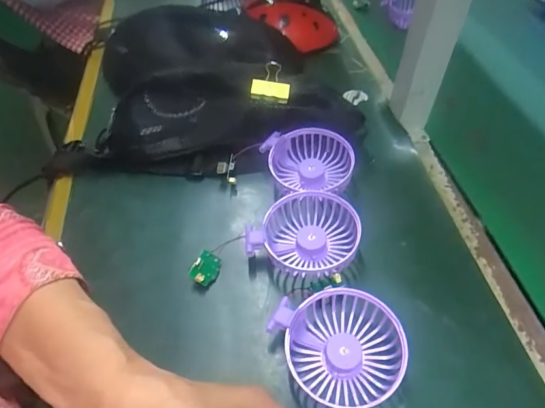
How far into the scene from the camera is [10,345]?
25.5 cm

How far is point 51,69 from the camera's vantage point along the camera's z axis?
0.849 m

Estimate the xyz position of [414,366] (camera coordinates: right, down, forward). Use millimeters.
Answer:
(113, 130, 306)

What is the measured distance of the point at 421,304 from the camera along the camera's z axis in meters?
0.337

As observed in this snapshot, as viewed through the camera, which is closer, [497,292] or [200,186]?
[497,292]

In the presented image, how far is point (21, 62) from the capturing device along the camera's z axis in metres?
0.867

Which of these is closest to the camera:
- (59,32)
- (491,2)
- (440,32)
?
(440,32)

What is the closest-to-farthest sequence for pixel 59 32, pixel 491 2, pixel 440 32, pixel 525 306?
pixel 525 306
pixel 440 32
pixel 59 32
pixel 491 2

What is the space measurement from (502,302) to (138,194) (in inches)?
14.75

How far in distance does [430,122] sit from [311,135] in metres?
0.204

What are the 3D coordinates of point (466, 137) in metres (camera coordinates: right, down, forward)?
(0.256, -0.088, 0.502)

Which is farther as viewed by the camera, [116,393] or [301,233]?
[301,233]

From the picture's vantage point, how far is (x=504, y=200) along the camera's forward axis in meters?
0.520

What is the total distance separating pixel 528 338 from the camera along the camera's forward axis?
1.039ft

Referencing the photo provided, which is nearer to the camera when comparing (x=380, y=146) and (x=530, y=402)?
(x=530, y=402)

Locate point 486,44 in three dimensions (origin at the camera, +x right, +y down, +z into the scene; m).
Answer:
(0.498, -0.371, 0.882)

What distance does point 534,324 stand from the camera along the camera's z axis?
1.073 ft

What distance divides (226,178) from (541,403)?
33.8cm

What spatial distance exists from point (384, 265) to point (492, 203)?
270 millimetres

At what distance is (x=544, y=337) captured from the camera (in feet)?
1.048

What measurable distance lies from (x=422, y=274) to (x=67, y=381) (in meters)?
0.282

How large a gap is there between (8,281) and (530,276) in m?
0.623

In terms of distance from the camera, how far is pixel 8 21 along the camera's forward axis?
83.5 cm
